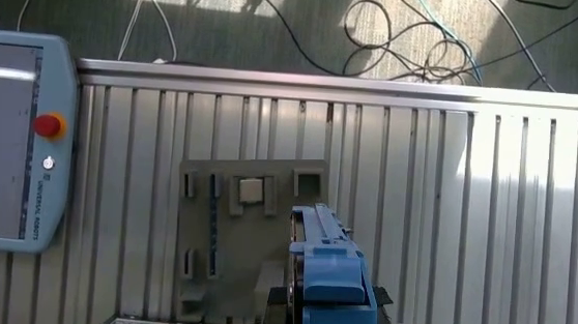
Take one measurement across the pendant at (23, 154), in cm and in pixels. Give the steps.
Physical size: about 29.7 cm
Opposite edges: (23, 32), (23, 252)
Apparent size = 252 - 32 = 220 px
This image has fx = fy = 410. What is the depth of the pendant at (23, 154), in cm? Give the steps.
Distance = focal length * physical size / apparent size = 410 * 29.7 / 220 = 55.4 cm
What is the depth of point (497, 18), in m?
1.446
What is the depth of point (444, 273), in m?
0.579
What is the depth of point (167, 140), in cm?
58.4
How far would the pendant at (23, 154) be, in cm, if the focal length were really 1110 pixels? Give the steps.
Distance = focal length * physical size / apparent size = 1110 * 29.7 / 220 = 149.8 cm
